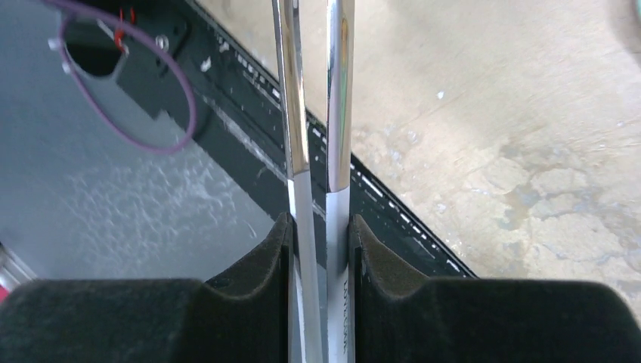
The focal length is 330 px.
<question>Which one is less deep in the scene, the surface at 262,331 or the surface at 342,131? Use a full sentence.</question>
<answer>Measured from the camera, the closer of the surface at 262,331 and the surface at 342,131 is the surface at 262,331.</answer>
<question>Say the depth of the surface at 431,95. Use cm. Use a full sentence.</question>
<answer>The camera is separated from the surface at 431,95 by 30 centimetres.</answer>
<question>What's the as-the-crow-flies distance from the surface at 342,131 to the surface at 429,134, in cm? Use a full sentence.</question>
<answer>The Euclidean distance from the surface at 342,131 to the surface at 429,134 measures 20 centimetres.</answer>
<question>Taking the surface at 371,24 as the closer one, how much farther is the surface at 239,167, in cm? Use a full sentence.</question>
<answer>Behind the surface at 371,24, at a greater camera distance, sits the surface at 239,167, by 7 centimetres.</answer>
<question>What depth would a depth sensor at the camera report for the surface at 429,134, in cm? Use a full sentence.</question>
<answer>Seen from the camera, the surface at 429,134 lies at a depth of 31 centimetres.</answer>
<question>How far off is the surface at 218,78 from whoever took this picture, in cm? Use a full sentence.</question>
<answer>From where the picture was taken, the surface at 218,78 is about 35 centimetres away.</answer>
